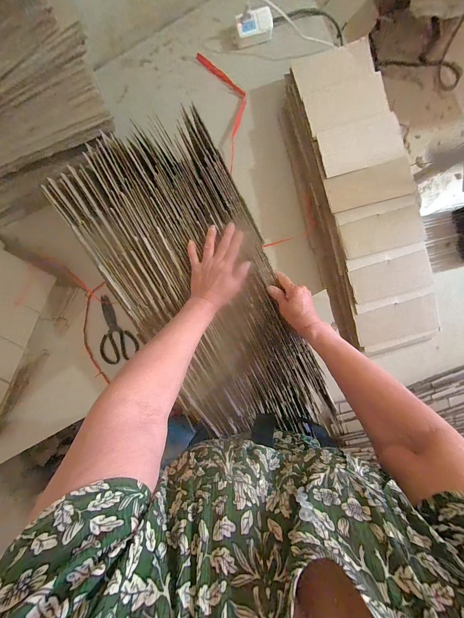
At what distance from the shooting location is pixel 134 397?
0.259m

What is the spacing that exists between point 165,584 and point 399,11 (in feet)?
5.322

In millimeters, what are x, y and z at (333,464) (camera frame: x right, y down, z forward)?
(106, 162, 240)

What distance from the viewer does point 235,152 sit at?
1.973 feet

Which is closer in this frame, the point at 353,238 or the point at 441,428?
the point at 441,428

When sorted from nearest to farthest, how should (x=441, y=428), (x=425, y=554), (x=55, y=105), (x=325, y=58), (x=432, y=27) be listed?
1. (x=425, y=554)
2. (x=441, y=428)
3. (x=55, y=105)
4. (x=325, y=58)
5. (x=432, y=27)

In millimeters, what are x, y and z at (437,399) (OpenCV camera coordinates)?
(879, 386, 980)

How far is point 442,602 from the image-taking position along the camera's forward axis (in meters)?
0.136

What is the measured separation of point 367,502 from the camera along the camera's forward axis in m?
0.198

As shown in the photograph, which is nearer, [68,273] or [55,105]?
[55,105]

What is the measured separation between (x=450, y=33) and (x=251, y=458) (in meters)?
1.614

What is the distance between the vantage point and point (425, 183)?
3.332 feet

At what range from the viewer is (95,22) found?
1.632 ft

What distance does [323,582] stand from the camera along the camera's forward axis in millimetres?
161

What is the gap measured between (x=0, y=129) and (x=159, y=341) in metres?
0.467

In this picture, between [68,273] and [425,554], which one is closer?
[425,554]

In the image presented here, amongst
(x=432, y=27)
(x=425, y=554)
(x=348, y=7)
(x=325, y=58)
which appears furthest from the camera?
(x=432, y=27)

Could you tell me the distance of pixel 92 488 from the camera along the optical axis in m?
0.171

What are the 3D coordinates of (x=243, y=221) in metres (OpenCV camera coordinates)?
(0.023, -0.172, 0.448)

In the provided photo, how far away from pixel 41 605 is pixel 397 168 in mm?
787

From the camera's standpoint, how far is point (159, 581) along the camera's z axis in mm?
139

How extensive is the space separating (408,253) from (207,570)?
664 mm

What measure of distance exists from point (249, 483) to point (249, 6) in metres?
0.934
